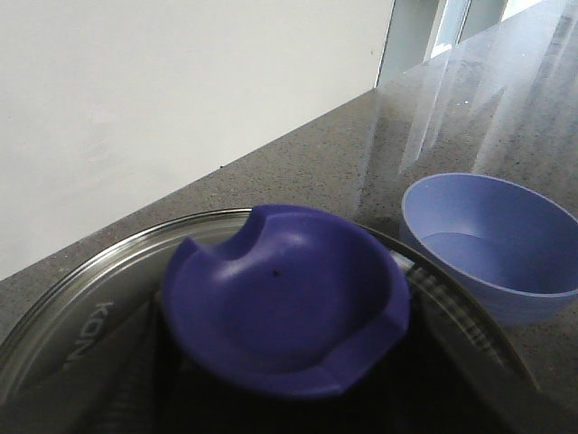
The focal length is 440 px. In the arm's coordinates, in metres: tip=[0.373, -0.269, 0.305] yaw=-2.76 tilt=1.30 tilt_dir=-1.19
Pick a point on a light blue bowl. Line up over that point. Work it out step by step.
Light blue bowl: pixel (504, 240)
Spot straight below the gripper: (287, 325)
Offset right in the picture ≈ 0.204 m
Offset up in the picture ≈ 0.229 m
Picture right, in the arm's axes = (cos(yaw), sin(yaw)) = (cos(-2.76), sin(-2.76)) = (-0.928, -0.372)
Picture up, in the arm's axes = (-sin(yaw), cos(yaw)) = (0.372, -0.928)
Move = offset right × picture right + offset up × picture up = 0.204 × (-0.928, -0.372) + 0.229 × (0.372, -0.928) = (-0.104, -0.288) m
New position = tip + move = (0.373, -0.269) + (-0.104, -0.288) = (0.269, -0.557) m
Length of the move = √((-0.104)² + (-0.288)²) = 0.306 m
Lined up already (within 0.02 m)? 0.306 ≥ 0.02, so no
